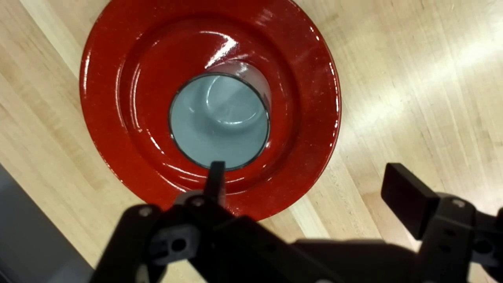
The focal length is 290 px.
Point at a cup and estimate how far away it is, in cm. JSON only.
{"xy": [219, 126], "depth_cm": 29.3}
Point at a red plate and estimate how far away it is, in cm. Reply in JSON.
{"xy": [106, 79], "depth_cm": 28.6}
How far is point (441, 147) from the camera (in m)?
0.287
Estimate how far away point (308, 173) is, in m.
0.298
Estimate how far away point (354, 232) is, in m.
0.341
